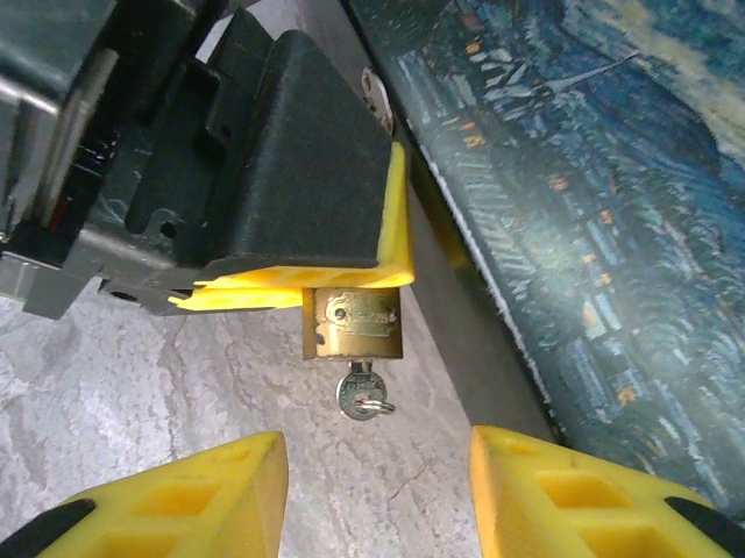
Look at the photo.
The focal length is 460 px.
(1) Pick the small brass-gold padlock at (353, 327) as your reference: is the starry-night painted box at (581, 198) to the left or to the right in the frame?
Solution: right
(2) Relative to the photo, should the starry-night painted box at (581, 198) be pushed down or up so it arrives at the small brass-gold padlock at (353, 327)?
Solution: down
